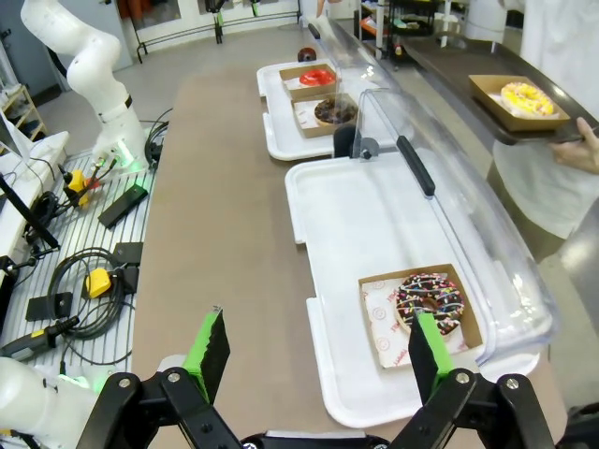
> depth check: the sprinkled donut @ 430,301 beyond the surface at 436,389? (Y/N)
Y
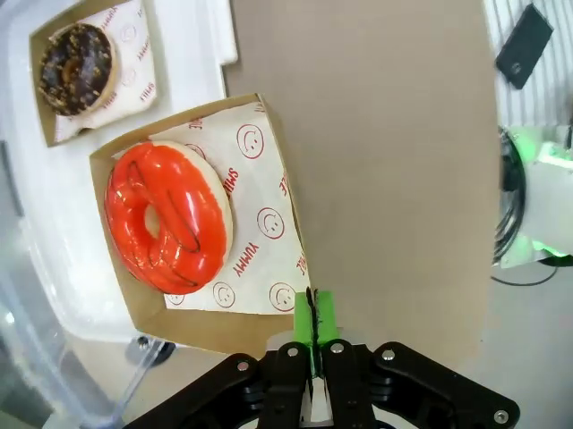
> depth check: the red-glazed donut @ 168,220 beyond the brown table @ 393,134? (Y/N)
N
